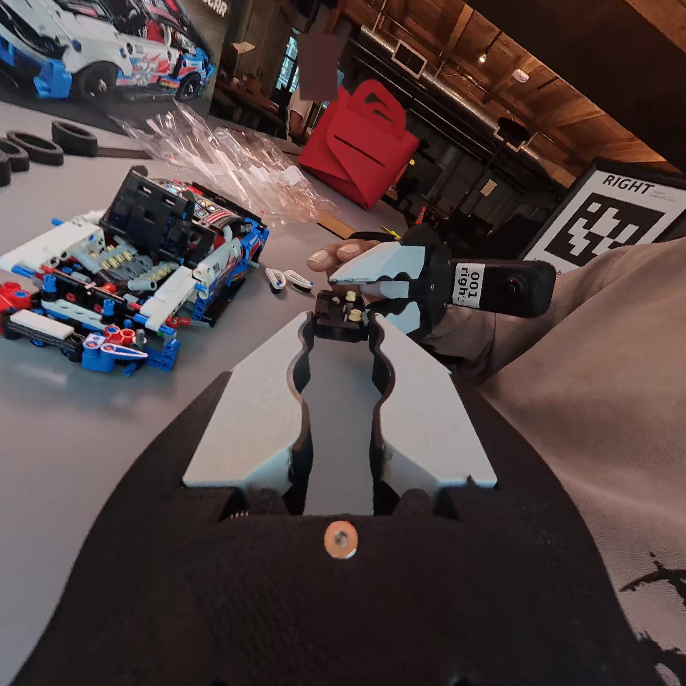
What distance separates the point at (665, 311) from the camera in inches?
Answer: It's 10 inches away.
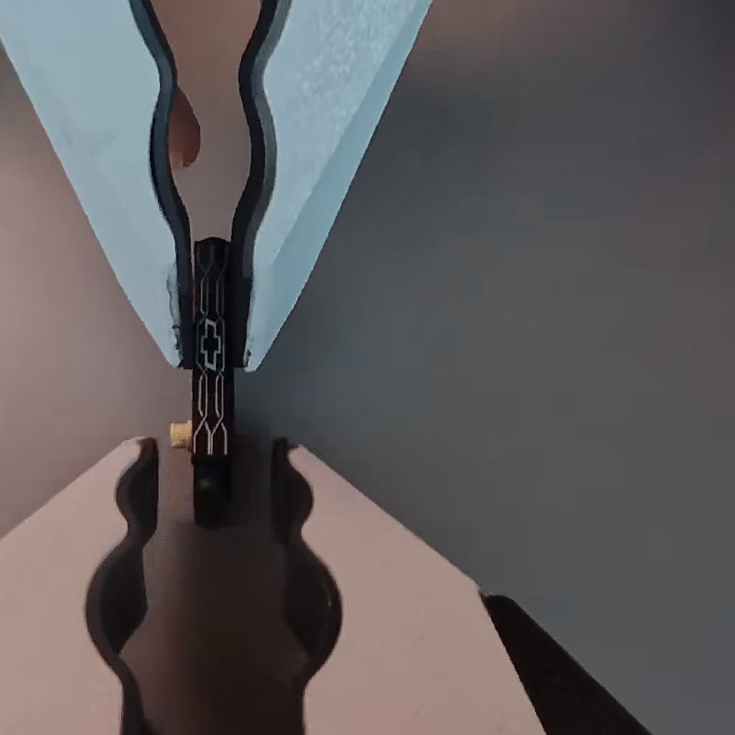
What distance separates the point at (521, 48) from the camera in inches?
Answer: It's 10 inches away.
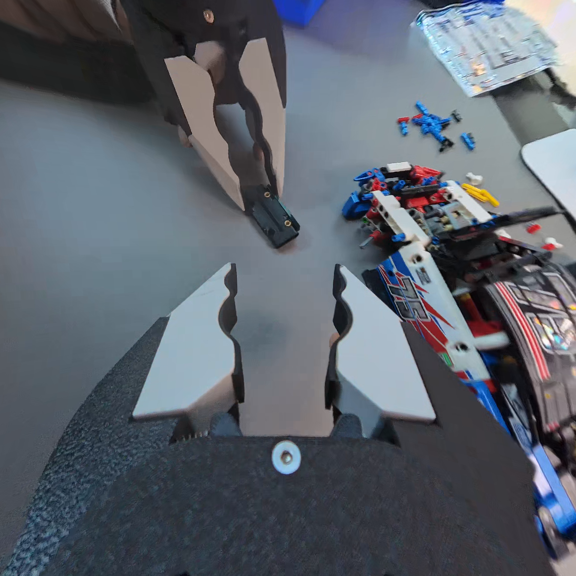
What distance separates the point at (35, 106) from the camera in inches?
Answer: It's 8 inches away.
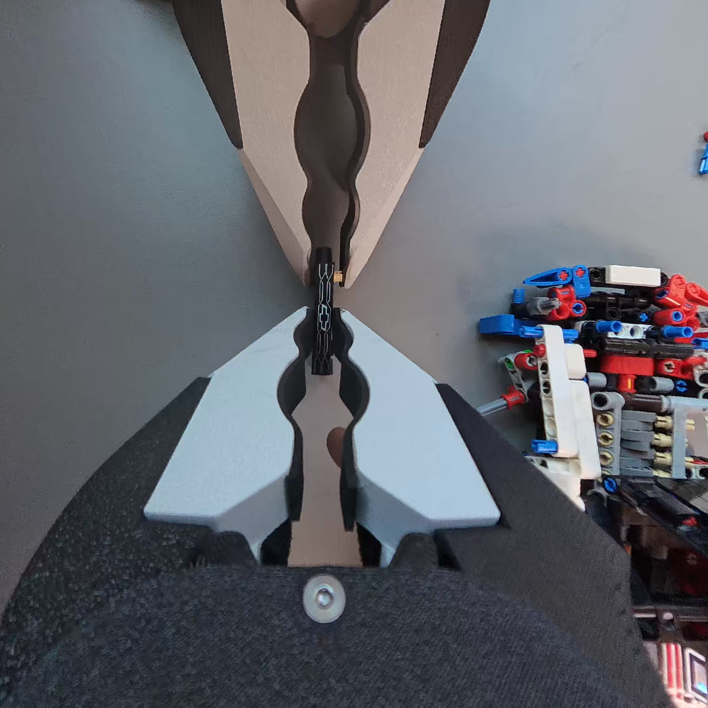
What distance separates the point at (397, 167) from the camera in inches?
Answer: It's 5 inches away.
